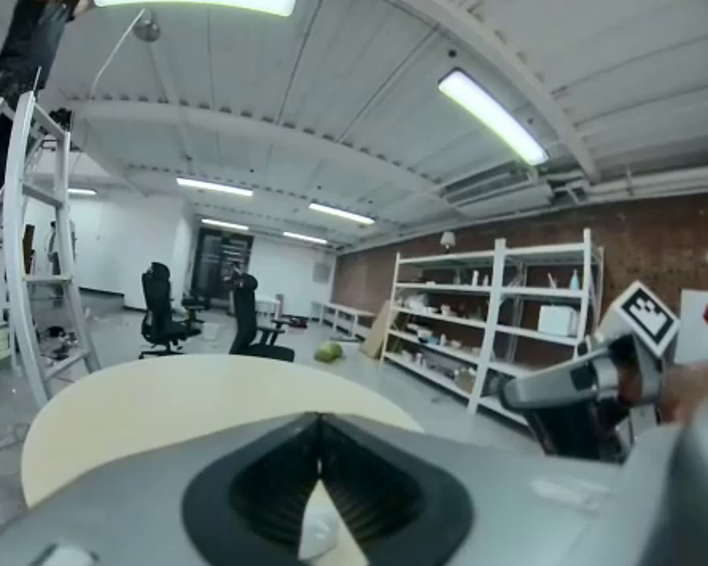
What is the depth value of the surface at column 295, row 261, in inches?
203.0

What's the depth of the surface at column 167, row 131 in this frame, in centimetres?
213.2

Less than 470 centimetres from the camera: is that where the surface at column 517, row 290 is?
Yes.

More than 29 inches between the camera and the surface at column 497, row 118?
Yes.

